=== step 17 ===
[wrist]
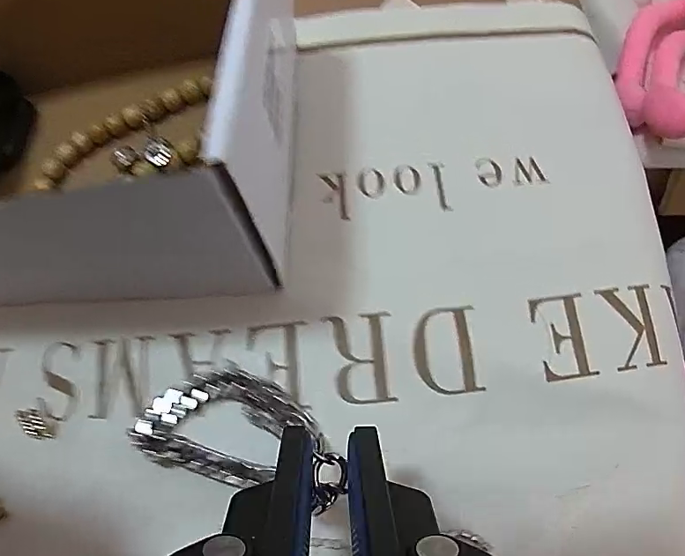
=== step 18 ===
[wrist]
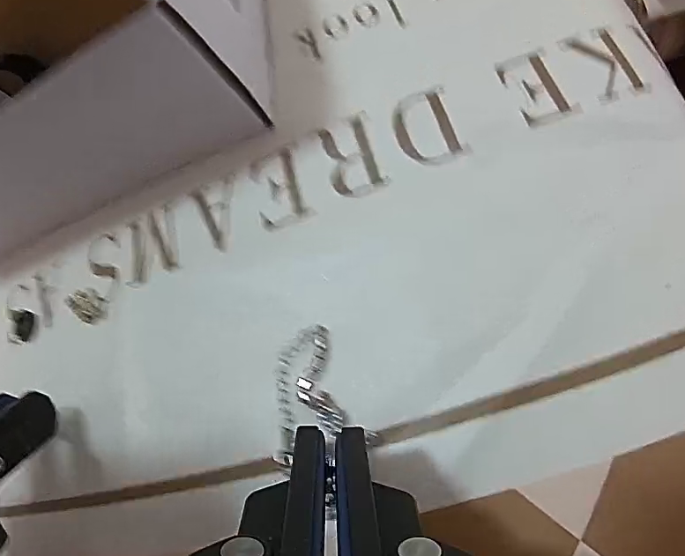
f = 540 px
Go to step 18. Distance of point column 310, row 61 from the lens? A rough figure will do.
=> 19 centimeters.
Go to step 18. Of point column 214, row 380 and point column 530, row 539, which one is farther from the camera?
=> Point column 214, row 380.
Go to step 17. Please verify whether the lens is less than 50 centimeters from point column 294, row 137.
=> Yes.
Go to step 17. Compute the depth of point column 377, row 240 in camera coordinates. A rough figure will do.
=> 18 centimeters.
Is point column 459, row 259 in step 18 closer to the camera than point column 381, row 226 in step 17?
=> Yes.
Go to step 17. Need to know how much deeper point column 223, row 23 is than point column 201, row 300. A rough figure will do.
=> 3 centimeters.
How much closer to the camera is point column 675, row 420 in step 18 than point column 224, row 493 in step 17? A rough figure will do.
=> 4 centimeters.
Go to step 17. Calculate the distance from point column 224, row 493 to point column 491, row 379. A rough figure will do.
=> 9 centimeters.
